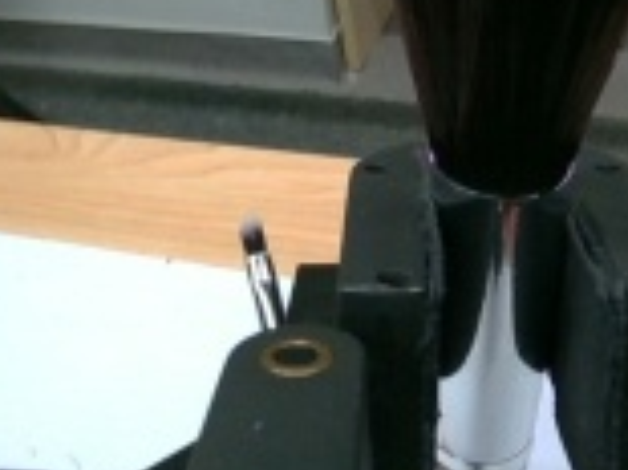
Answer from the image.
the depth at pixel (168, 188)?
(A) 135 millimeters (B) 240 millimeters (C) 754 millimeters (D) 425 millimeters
D
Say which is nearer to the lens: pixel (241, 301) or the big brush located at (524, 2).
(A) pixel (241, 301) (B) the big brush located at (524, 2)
B
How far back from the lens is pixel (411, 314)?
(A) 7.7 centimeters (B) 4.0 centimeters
A
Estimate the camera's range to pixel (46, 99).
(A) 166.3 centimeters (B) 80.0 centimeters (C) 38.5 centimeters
A
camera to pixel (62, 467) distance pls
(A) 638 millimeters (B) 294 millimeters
B
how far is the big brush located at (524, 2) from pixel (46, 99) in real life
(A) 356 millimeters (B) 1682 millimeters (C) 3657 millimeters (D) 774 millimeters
B
